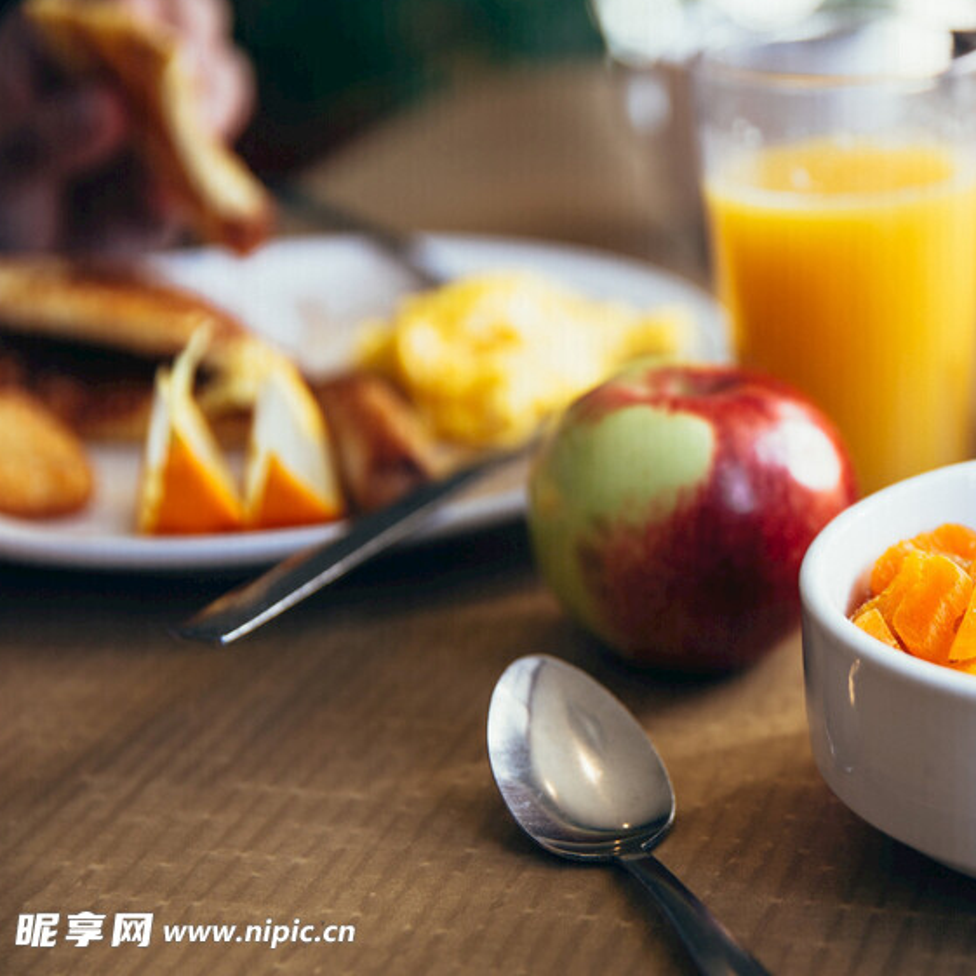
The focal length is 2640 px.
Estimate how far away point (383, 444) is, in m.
0.663
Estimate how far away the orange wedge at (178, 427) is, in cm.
64.0
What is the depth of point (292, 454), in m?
0.653
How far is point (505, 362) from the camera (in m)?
0.732
